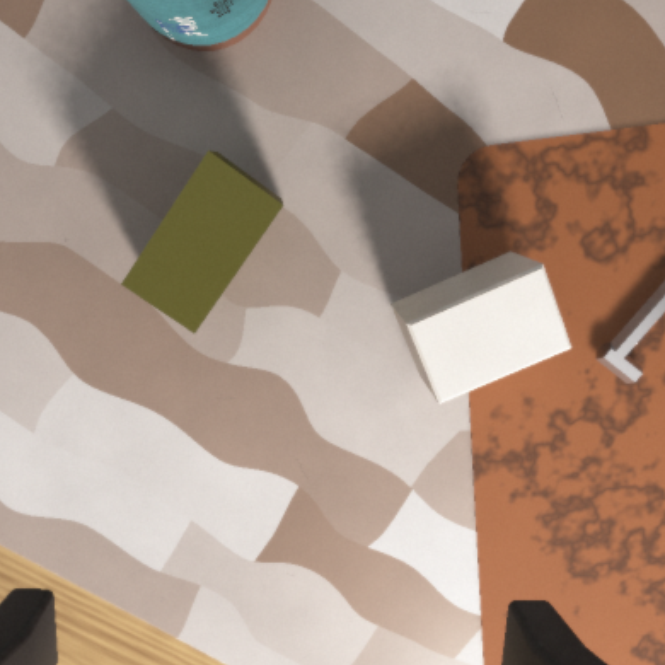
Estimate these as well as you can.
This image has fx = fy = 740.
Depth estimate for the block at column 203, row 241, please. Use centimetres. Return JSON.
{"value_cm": 24.6}
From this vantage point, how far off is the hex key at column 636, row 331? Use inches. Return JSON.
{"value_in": 11.9}
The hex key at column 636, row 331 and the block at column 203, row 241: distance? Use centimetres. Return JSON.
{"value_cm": 17.5}
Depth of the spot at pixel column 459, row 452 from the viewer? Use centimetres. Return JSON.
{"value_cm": 31.7}
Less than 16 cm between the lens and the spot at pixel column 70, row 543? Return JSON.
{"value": false}
